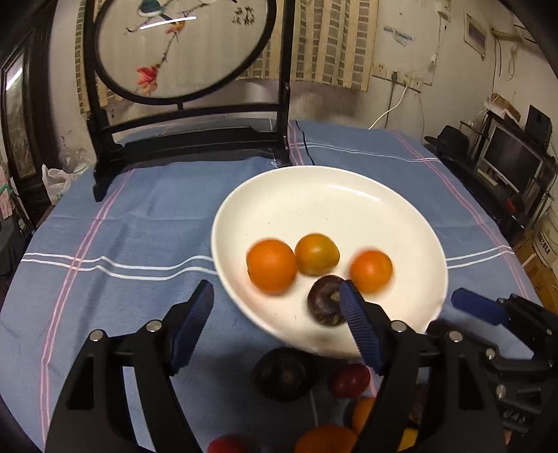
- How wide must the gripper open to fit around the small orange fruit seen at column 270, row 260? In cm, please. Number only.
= 3.9
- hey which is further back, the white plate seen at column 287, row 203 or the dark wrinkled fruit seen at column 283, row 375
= white plate
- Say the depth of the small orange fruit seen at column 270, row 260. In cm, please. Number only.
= 16.3
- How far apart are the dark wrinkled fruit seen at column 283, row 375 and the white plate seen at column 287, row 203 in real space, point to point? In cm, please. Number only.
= 20.0
